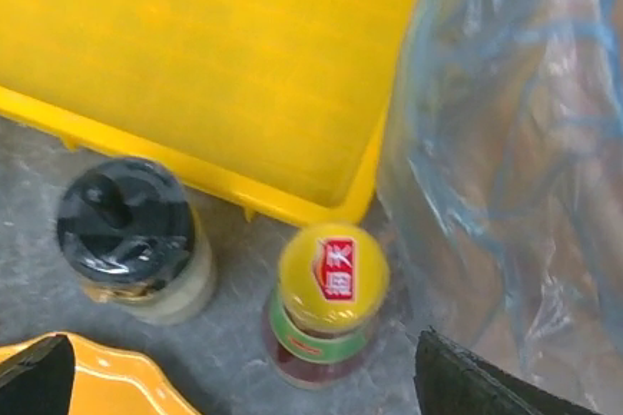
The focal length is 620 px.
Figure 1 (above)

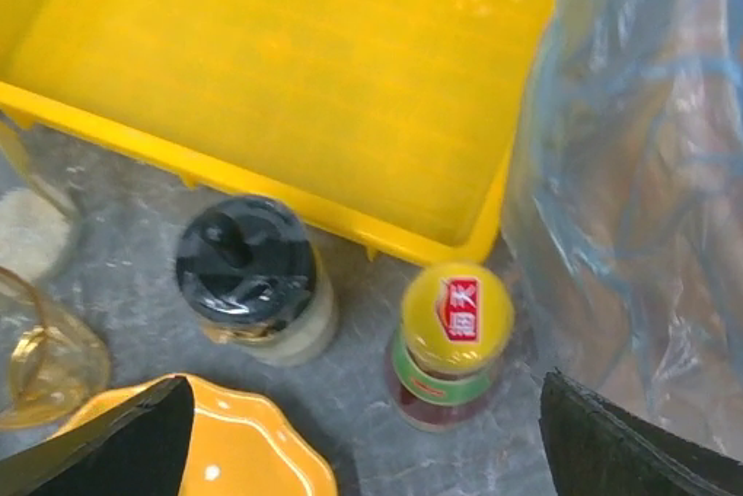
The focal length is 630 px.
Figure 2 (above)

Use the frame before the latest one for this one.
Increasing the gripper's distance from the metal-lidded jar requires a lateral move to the right.
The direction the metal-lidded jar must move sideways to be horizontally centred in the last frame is right.
